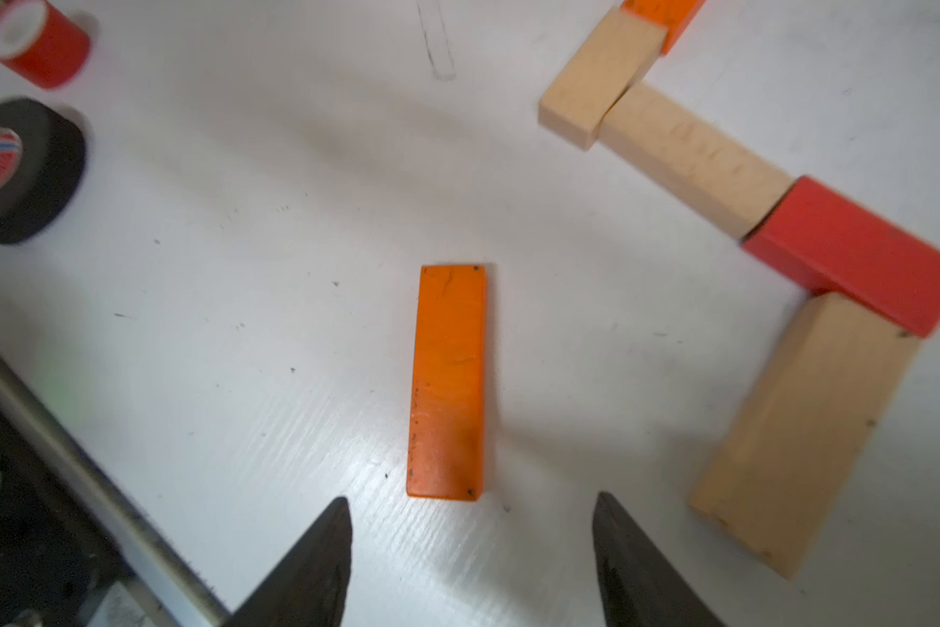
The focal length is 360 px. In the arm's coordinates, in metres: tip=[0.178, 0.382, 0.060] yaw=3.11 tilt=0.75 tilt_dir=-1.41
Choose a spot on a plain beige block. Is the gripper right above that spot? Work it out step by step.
Plain beige block: at (691, 158)
Where the gripper would land: (481, 492)
Gap right in the image ≈ 0.089 m
Gap up in the image ≈ 0.124 m
Image right, in the arm's axes = (cos(yaw), sin(yaw)) = (cos(3.11), sin(3.11)) = (-1.000, 0.032)
Image up, in the arm's axes = (-sin(yaw), cos(yaw)) = (-0.032, -1.000)
Move = gap right · image right + gap up · image up = 0.089 · (-1.000, 0.032) + 0.124 · (-0.032, -1.000) = (-0.093, -0.121) m
New position = tip + move = (0.178, 0.382) + (-0.093, -0.121) = (0.085, 0.261) m
Distance to move = √((-0.093)² + (-0.121)²) = 0.153 m
Lined up (within 0.02 m)? 0.153 ≥ 0.02, so no
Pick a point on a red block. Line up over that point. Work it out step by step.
Red block: at (819, 238)
Where the gripper would land: (481, 492)
Gap right in the image ≈ 0.129 m
Gap up in the image ≈ 0.087 m
Image right, in the arm's axes = (cos(yaw), sin(yaw)) = (cos(3.11), sin(3.11)) = (-1.000, 0.032)
Image up, in the arm's axes = (-sin(yaw), cos(yaw)) = (-0.032, -1.000)
Move = gap right · image right + gap up · image up = 0.129 · (-1.000, 0.032) + 0.087 · (-0.032, -1.000) = (-0.132, -0.083) m
New position = tip + move = (0.178, 0.382) + (-0.132, -0.083) = (0.046, 0.299) m
Distance to move = √((-0.132)² + (-0.083)²) = 0.156 m
Lined up before moving (within 0.02 m)? 0.156 ≥ 0.02, so no
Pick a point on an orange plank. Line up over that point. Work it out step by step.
Orange plank: at (445, 423)
Where the gripper would land: (481, 492)
Gap right in the image ≈ -0.014 m
Gap up in the image ≈ 0.023 m
Image right, in the arm's axes = (cos(yaw), sin(yaw)) = (cos(3.11), sin(3.11)) = (-1.000, 0.032)
Image up, in the arm's axes = (-sin(yaw), cos(yaw)) = (-0.032, -1.000)
Move = gap right · image right + gap up · image up = -0.014 · (-1.000, 0.032) + 0.023 · (-0.032, -1.000) = (0.013, -0.023) m
New position = tip + move = (0.178, 0.382) + (0.013, -0.023) = (0.191, 0.359) m
Distance to move = √(0.013² + (-0.023)²) = 0.026 m
Lined up before moving (within 0.02 m)? 0.026 ≥ 0.02, so no
